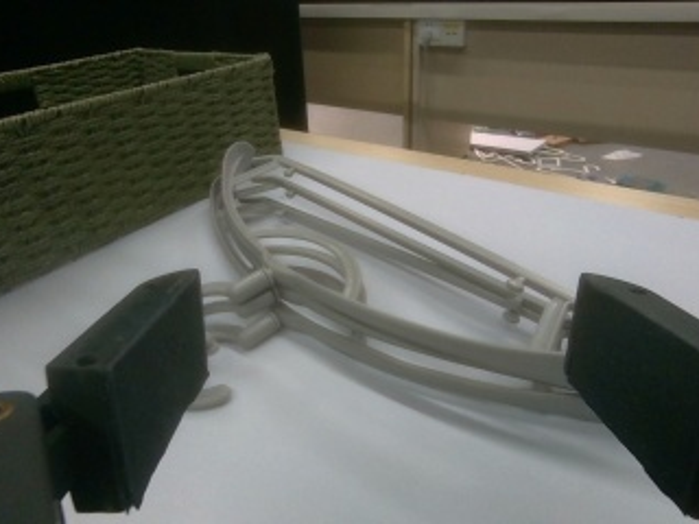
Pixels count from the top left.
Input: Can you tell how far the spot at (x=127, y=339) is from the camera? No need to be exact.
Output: I'd estimate 7 cm.
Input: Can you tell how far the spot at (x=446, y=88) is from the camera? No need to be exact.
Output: I'd estimate 174 cm.
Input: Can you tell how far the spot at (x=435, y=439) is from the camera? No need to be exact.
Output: I'd estimate 23 cm.
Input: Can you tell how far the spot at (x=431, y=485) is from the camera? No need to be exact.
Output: I'd estimate 21 cm.
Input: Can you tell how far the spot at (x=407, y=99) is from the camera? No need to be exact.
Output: I'd estimate 183 cm.
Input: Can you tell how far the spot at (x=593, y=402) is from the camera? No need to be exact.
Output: I'd estimate 9 cm.
